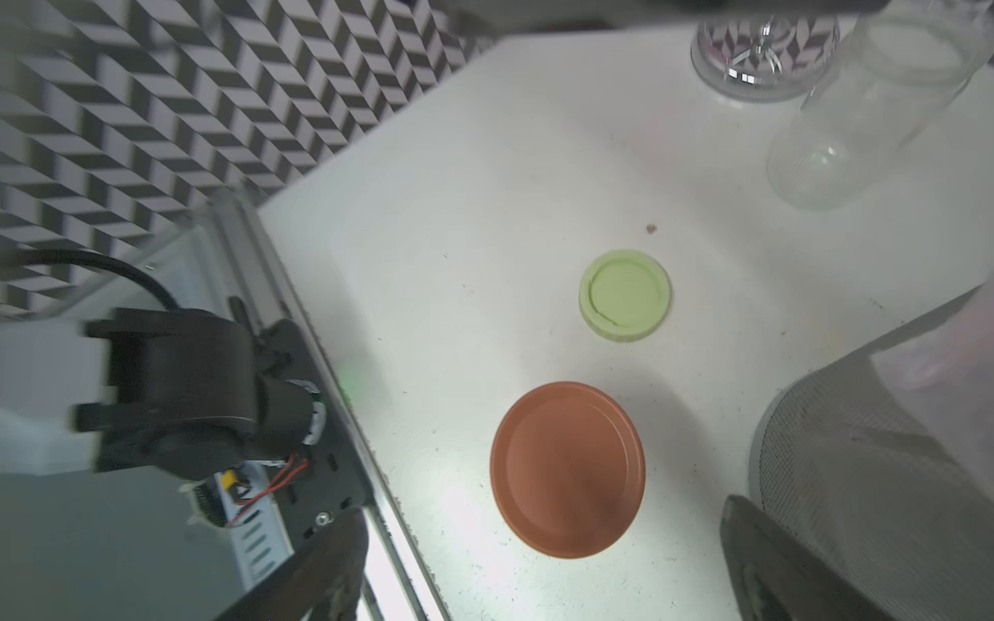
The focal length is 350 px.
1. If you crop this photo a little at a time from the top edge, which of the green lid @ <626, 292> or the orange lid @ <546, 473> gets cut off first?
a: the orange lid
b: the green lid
b
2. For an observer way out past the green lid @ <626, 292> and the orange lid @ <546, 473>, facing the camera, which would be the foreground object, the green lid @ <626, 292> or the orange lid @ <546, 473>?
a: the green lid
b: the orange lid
a
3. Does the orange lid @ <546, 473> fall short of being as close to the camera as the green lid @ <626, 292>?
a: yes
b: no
b
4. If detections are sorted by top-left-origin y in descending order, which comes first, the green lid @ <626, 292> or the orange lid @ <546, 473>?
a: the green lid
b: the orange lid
b
